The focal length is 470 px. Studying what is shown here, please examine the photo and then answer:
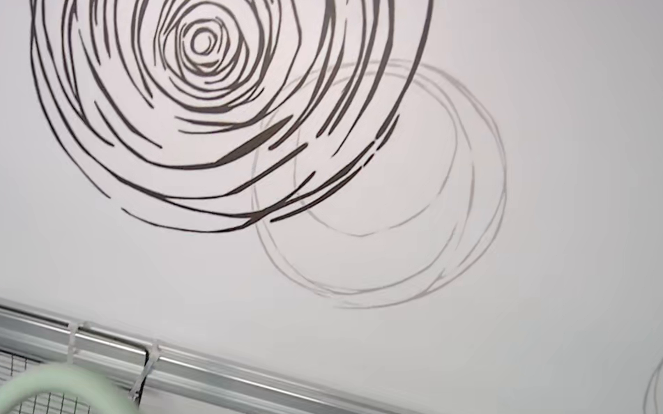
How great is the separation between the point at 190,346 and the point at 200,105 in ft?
0.66

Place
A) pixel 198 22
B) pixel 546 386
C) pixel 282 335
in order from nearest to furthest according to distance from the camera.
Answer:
pixel 198 22, pixel 282 335, pixel 546 386

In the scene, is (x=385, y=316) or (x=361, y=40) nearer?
(x=361, y=40)

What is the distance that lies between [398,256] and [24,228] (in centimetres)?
33.6

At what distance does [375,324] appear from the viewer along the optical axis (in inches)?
16.81

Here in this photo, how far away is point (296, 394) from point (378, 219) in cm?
15.5

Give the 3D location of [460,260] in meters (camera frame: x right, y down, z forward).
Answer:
(0.102, 0.044, 0.428)

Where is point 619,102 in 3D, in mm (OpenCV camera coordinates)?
(205, -68, 424)

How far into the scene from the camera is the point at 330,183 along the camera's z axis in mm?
407

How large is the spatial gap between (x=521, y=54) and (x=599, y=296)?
0.20 metres

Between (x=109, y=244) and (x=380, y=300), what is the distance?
24.6 centimetres

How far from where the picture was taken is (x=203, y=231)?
399 millimetres

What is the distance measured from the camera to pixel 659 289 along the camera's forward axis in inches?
17.72

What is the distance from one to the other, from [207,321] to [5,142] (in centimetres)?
23.5

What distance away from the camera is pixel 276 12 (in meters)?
0.38

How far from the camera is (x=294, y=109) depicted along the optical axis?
0.40 metres

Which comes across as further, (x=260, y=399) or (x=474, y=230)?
(x=474, y=230)

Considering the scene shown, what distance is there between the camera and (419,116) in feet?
1.34

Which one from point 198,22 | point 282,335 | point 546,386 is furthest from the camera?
point 546,386

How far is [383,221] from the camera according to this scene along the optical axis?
1.365 ft

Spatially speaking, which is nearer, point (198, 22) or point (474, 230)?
point (198, 22)

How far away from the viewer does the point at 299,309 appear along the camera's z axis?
418mm

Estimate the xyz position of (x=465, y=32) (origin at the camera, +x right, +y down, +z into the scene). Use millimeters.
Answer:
(93, -119, 403)
